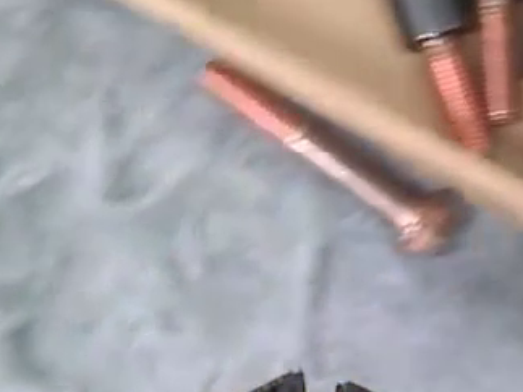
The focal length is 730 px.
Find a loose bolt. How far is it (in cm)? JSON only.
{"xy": [321, 157], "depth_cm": 19.3}
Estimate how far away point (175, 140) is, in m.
0.197
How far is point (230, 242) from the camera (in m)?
0.200
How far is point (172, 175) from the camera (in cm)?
19.8
